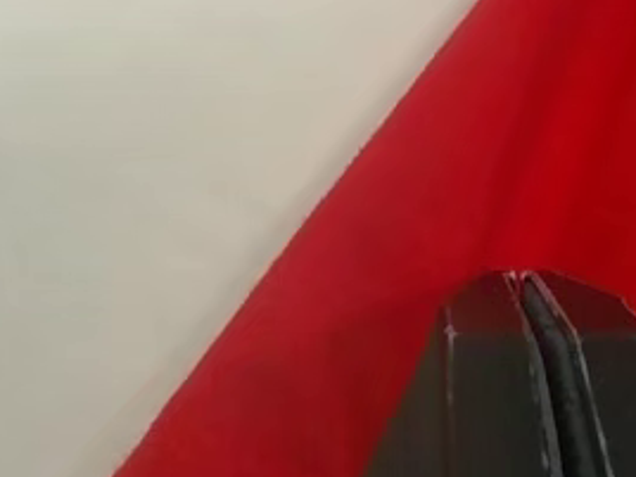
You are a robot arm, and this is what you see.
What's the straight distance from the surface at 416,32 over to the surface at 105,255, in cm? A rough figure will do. The distance is about 5 centimeters.
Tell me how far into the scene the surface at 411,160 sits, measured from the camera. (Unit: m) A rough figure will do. That's 0.10 meters.
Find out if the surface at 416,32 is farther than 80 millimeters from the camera yep
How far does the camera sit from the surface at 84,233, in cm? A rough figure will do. That's 11 centimeters.
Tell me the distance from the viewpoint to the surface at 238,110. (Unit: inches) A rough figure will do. That's 4 inches.
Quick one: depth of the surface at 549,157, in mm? Maybe 101 millimeters.
